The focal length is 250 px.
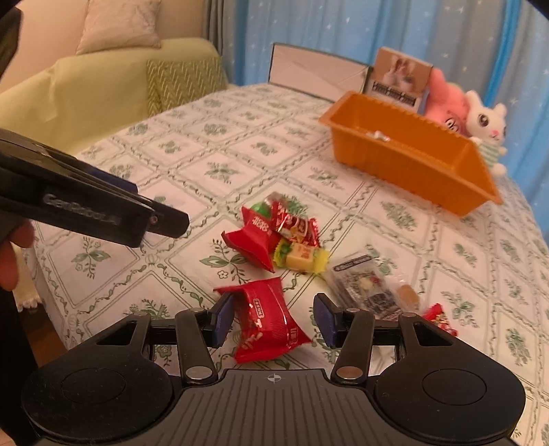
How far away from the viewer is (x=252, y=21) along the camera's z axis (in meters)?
0.993

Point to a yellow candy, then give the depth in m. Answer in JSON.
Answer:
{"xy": [304, 257], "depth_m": 0.205}

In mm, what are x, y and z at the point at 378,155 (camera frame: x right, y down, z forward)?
(135, -104, 298)

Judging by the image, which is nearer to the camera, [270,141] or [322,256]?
[322,256]

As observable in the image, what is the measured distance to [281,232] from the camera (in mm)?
210

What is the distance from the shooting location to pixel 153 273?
19.0cm

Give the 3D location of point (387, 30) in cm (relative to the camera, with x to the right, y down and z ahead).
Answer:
(41.7, -76.0, 64.2)

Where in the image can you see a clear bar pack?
(367, 286)

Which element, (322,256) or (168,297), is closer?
(168,297)

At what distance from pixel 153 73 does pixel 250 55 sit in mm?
530

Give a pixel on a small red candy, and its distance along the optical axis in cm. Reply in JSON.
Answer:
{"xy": [439, 317], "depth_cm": 16.9}

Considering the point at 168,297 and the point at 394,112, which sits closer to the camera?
the point at 168,297

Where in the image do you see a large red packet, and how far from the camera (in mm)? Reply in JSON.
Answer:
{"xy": [252, 240], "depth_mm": 189}

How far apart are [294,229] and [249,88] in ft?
1.703

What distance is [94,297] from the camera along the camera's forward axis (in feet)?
0.541

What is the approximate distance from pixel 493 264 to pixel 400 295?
0.191 meters

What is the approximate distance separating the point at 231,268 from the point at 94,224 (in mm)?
131

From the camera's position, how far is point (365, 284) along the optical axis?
0.181 m

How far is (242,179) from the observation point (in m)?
0.290

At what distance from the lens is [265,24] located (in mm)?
976

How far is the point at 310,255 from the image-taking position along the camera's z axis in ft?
0.670
